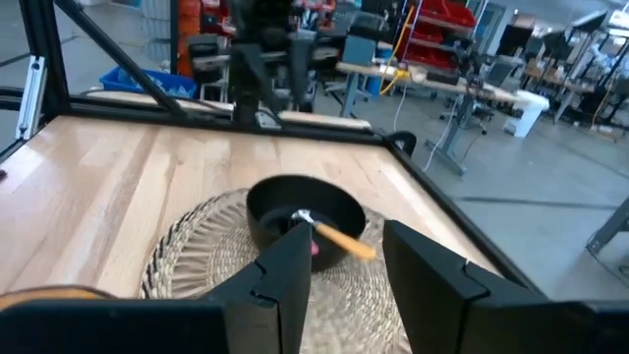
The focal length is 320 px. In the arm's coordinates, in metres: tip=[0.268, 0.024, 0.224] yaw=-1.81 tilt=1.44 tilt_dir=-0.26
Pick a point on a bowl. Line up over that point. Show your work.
Bowl: pixel (275, 202)
Going straight down, the gripper lands: below the image
Offset right in the image: about -0.041 m
Offset up in the image: about 0.318 m
Image right, in the arm's axes = (cos(yaw), sin(yaw)) = (cos(-1.81), sin(-1.81)) = (-0.237, -0.972)
Image up, in the arm's axes = (-sin(yaw), cos(yaw)) = (0.972, -0.237)
Move = offset right * image right + offset up * image up = -0.041 * (-0.237, -0.972) + 0.318 * (0.972, -0.237) = (0.319, -0.036) m
New position = tip + move = (0.268, 0.024) + (0.319, -0.036) = (0.587, -0.012) m
Distance to move = sqrt(0.319^2 + (-0.036)^2) = 0.321 m
Lined up to begin with (within 0.02 m)? 0.321 >= 0.02, so no
